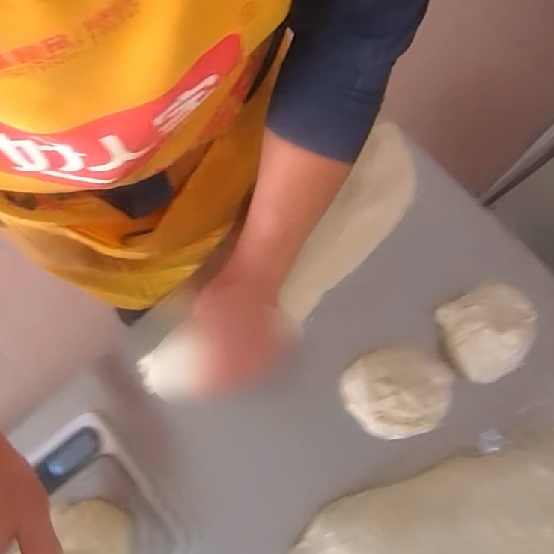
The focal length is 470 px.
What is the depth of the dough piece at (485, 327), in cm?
50.3
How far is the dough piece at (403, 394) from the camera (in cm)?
50.0
